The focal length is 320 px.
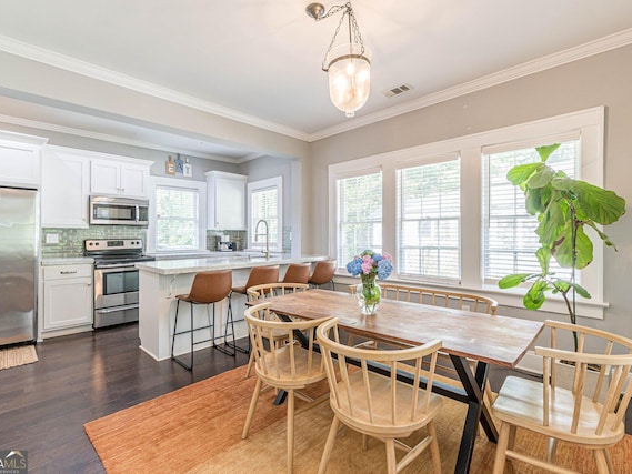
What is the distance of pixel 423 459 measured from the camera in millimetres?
1837

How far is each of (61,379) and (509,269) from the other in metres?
4.20

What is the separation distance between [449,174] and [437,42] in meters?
1.37

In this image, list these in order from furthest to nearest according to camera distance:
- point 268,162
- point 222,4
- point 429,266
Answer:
1. point 268,162
2. point 429,266
3. point 222,4

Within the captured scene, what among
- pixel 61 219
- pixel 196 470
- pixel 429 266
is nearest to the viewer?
pixel 196 470

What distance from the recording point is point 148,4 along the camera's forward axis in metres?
2.15

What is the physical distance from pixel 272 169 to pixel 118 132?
97.3 inches

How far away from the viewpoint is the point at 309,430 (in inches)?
82.0

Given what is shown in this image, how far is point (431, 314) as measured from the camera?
2095 mm

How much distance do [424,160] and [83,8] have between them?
3.28 m

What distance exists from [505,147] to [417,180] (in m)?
0.96

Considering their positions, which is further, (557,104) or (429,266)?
(429,266)

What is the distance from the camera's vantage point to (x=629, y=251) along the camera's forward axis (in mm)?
2544

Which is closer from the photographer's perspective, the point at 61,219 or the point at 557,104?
the point at 557,104

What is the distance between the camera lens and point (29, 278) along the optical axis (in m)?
3.58

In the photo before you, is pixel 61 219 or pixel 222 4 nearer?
pixel 222 4

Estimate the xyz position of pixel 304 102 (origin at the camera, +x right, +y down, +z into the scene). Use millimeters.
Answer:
(-130, -1570, 3770)

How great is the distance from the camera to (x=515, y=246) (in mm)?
3111

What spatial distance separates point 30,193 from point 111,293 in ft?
4.91

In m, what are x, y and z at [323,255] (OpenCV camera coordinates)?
(0.11, 0.28, 4.80)

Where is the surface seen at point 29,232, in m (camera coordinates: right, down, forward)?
(-3.18, -0.05, 3.55)

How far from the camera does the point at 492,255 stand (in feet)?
10.7

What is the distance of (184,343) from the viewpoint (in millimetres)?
3425
